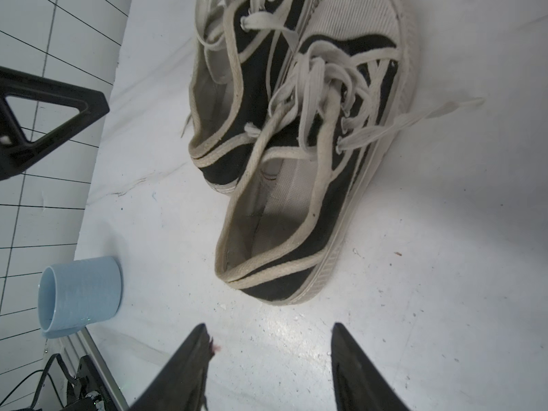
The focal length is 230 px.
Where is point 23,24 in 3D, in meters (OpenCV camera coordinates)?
(-0.440, -0.296, 0.391)

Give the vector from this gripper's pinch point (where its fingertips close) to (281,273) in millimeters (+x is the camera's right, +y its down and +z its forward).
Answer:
(6, -9, 55)

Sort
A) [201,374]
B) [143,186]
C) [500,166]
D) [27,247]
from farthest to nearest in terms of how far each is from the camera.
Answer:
[27,247], [143,186], [500,166], [201,374]

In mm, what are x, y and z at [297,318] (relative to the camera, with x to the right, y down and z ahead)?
(21, 98, 215)

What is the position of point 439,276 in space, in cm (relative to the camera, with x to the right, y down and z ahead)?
(11.5, 4.6, 16.3)

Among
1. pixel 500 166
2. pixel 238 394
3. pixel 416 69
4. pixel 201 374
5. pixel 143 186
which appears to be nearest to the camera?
pixel 201 374

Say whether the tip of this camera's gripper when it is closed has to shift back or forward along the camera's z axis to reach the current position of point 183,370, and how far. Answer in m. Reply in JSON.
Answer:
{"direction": "back", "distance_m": 0.026}

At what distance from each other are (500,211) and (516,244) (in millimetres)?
20

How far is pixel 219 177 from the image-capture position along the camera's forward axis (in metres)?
0.20

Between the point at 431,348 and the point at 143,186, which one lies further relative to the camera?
the point at 143,186

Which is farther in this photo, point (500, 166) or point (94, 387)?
point (94, 387)

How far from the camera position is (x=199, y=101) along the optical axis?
20.4cm

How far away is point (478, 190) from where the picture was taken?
0.513 ft

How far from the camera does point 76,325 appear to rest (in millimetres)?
343

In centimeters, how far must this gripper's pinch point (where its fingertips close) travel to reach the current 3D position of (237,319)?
17.4

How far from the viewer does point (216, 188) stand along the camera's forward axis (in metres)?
0.21

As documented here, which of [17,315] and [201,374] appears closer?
[201,374]

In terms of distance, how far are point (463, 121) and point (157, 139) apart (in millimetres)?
384

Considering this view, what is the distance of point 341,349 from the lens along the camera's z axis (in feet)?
0.27

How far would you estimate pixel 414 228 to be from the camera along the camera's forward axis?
0.17 metres

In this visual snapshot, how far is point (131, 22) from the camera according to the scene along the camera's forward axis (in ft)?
1.53

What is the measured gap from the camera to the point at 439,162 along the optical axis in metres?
0.17

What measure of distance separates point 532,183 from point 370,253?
0.339 feet

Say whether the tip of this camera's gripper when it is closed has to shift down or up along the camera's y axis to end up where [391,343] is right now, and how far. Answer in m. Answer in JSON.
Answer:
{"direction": "down", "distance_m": 0.045}

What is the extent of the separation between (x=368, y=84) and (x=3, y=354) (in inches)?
31.63

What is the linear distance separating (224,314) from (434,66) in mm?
290
